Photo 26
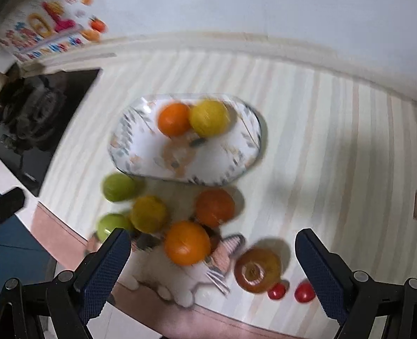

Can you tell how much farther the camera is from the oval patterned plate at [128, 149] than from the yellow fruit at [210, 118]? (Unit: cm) 8.2 cm
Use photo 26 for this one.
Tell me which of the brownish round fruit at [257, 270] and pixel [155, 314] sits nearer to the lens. the brownish round fruit at [257, 270]
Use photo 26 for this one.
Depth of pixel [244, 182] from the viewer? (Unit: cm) 33.5 cm
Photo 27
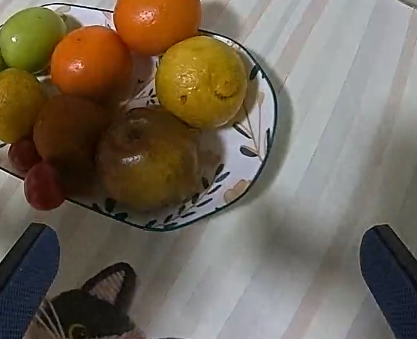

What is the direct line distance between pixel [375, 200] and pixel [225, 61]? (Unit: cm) 14.7 cm
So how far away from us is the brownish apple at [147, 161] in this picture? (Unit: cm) 22.2 cm
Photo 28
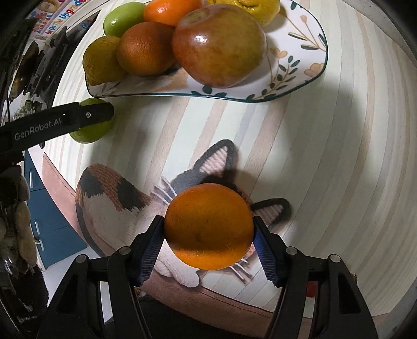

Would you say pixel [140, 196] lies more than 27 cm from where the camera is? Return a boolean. false
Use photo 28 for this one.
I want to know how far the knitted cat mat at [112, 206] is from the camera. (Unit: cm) 17.4 cm
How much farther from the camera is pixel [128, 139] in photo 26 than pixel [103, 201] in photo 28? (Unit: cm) 22.5 cm
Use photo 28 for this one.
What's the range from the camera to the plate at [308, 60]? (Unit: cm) 8.4 cm
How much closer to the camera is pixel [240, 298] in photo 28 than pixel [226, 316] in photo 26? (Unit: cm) 12.9 cm
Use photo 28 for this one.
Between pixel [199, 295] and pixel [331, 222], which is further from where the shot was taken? pixel [199, 295]
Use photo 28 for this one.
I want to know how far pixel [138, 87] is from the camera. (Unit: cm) 12.5 cm
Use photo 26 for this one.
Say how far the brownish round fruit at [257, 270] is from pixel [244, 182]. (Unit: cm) 14.0 cm
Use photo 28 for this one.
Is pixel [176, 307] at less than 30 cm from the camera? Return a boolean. true
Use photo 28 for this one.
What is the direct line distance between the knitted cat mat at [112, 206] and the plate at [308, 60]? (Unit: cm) 25.3 cm
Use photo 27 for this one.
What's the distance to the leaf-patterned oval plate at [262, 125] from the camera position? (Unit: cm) 26.6 cm
